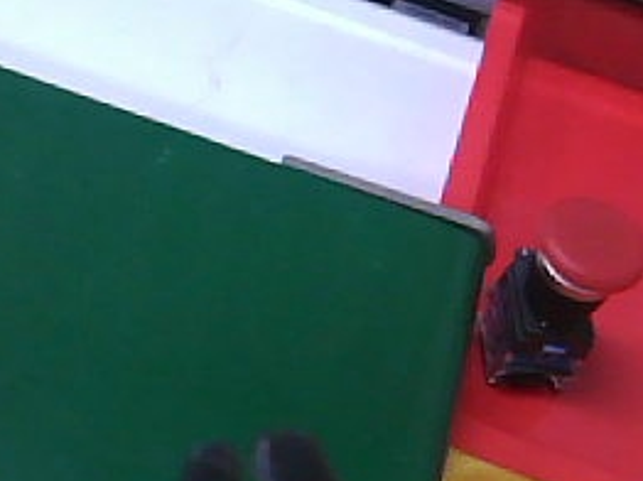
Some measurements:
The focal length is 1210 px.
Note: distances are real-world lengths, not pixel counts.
distance from the spot at (x=573, y=74) to the spot at (x=271, y=396) is roughly 0.279 m
As the crow flies, the spot at (x=84, y=65) to the spot at (x=487, y=62) is 0.174 m.
Of the spot at (x=619, y=354) and the spot at (x=573, y=74), the camera is farther from the spot at (x=573, y=74).
Of the spot at (x=128, y=359) and the spot at (x=84, y=65), the camera is farther from the spot at (x=84, y=65).
